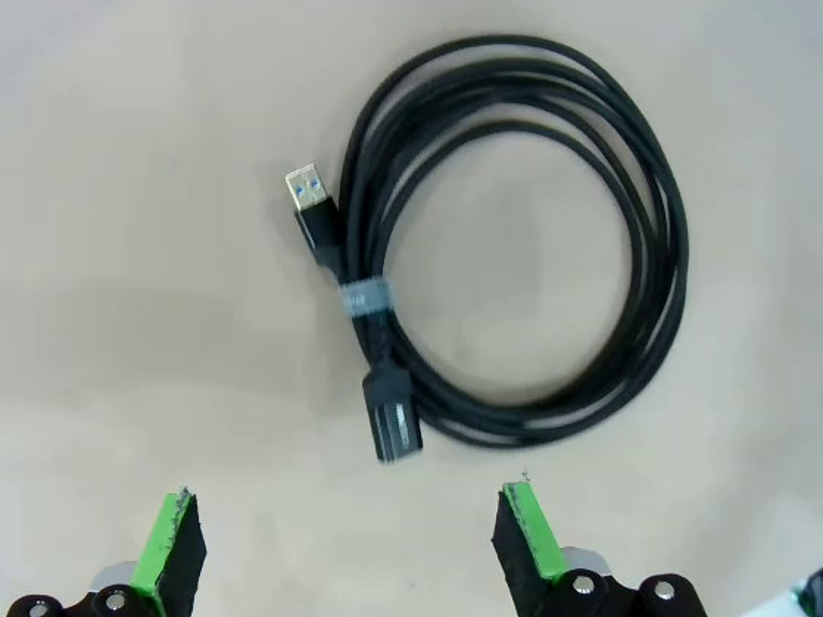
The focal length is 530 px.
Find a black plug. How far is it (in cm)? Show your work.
Pixel: (389, 386)
Edges: (383, 362), (401, 456)
Apparent size = √((401 - 383)² + (456 - 362)²) = 96 px
Actual size ≈ 3.4 cm
Distance = focal length · actual size / apparent size = 530 · 3.4 / 96 = 18.8 cm
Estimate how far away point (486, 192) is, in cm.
19.2
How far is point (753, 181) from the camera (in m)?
0.200
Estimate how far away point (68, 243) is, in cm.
18.1
